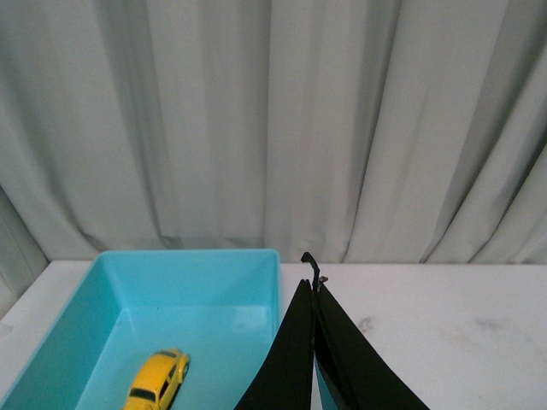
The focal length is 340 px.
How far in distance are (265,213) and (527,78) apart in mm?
360

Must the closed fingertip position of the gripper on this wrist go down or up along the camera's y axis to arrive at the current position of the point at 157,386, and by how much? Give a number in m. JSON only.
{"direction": "down", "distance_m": 0.167}

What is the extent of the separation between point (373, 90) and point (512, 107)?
0.168 meters

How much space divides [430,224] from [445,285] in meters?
0.113

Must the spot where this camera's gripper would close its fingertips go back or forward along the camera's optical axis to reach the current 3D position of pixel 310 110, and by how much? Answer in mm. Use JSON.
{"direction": "forward", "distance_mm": 306}

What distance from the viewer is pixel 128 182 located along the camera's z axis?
462 millimetres

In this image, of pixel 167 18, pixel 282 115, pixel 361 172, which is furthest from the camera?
pixel 361 172

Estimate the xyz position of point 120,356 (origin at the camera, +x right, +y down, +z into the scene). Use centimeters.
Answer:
(-19.7, 18.9, 43.7)

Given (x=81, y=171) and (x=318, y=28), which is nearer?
(x=318, y=28)

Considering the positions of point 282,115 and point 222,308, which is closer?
point 282,115

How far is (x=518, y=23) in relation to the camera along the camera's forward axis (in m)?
0.366

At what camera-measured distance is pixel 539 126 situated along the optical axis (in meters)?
0.430

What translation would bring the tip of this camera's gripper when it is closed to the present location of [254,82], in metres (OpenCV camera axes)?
(-0.031, -0.170, 0.296)

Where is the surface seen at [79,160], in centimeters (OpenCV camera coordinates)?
(-26.2, -6.7, 45.8)

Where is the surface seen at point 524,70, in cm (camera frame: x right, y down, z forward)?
(28.9, -16.1, 38.9)

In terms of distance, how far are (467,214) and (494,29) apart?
254mm

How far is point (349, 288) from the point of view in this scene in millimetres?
542

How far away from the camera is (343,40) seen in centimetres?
36.5

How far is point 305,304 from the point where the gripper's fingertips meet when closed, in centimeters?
1.6

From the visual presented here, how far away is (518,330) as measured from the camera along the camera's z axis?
0.478 meters

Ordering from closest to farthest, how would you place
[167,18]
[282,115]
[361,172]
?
[167,18] → [282,115] → [361,172]

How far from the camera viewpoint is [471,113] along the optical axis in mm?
406

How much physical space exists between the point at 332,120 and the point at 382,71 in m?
0.080

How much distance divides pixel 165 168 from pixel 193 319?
21.7 centimetres

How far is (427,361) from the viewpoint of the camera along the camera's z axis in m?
0.437

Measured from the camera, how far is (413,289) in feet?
1.775

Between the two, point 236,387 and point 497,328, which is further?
point 497,328
